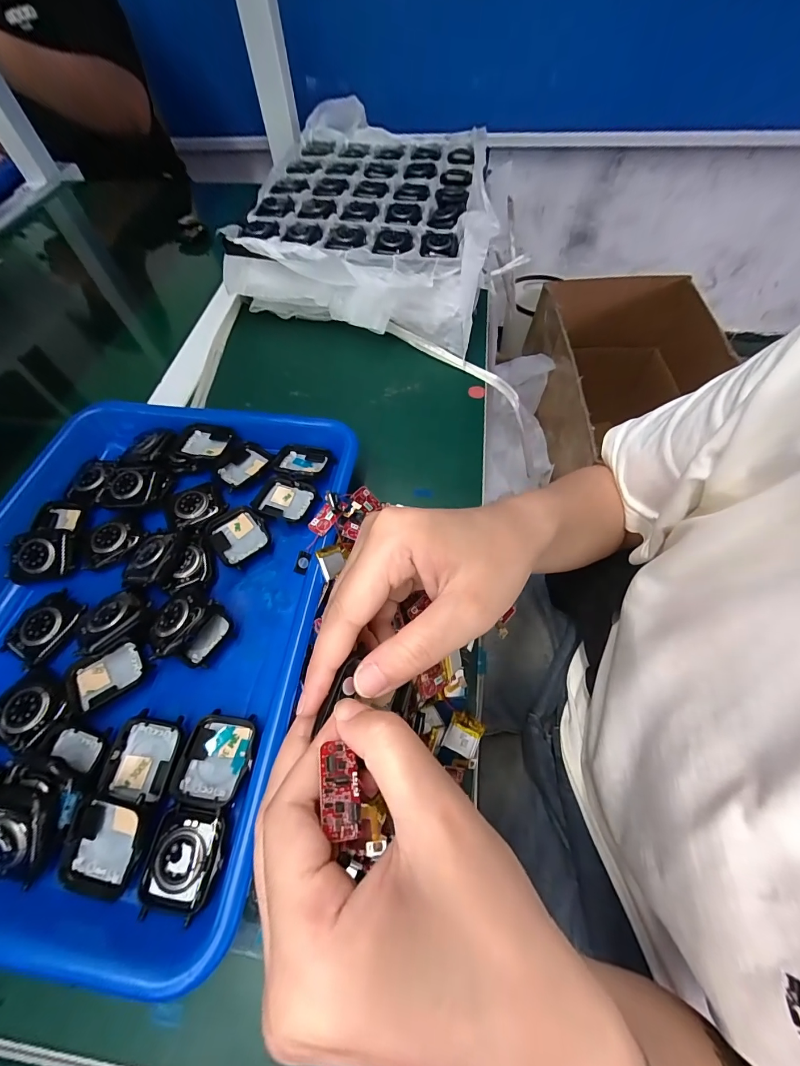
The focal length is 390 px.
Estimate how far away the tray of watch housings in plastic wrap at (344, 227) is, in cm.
47.1
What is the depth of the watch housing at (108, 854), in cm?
19.3
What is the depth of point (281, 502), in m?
0.295
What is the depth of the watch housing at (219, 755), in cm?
21.3
